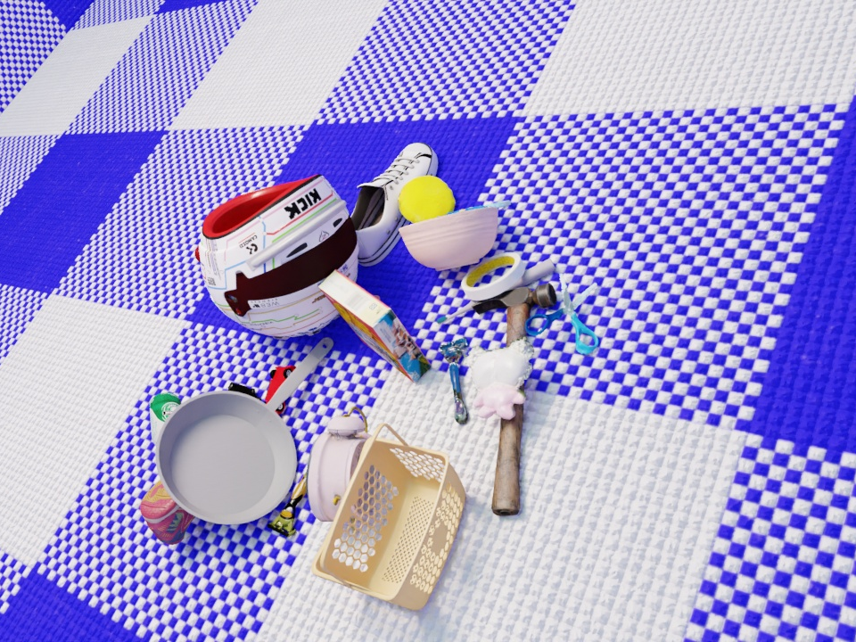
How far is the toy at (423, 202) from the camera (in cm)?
134.3
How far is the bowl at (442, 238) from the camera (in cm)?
122.4
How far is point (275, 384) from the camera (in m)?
1.276
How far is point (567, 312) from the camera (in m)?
1.080
